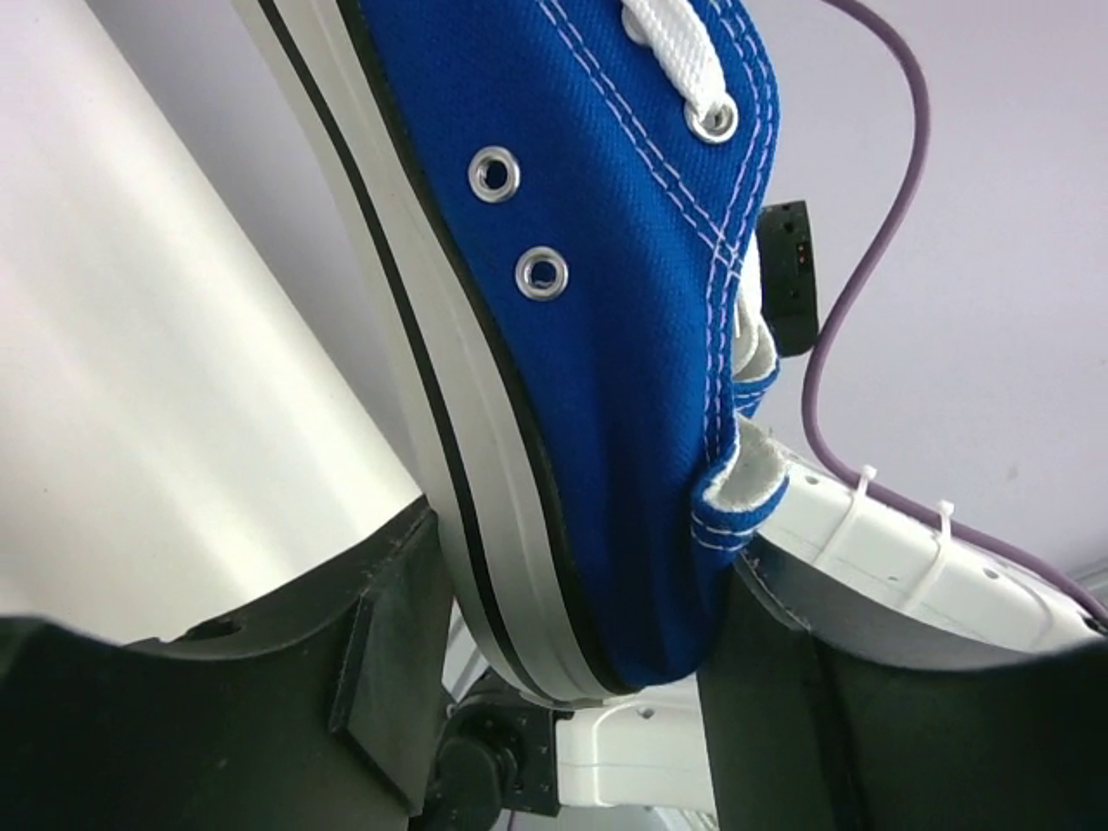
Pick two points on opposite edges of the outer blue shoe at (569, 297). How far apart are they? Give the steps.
Real size ≈ 5.6 cm
Edge pixels: (394, 363), (753, 230)
Size in the image = √((753 - 394)² + (363 - 230)²) = 383 px
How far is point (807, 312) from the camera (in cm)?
29.9
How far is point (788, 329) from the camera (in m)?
0.30
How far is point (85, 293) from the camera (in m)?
0.43
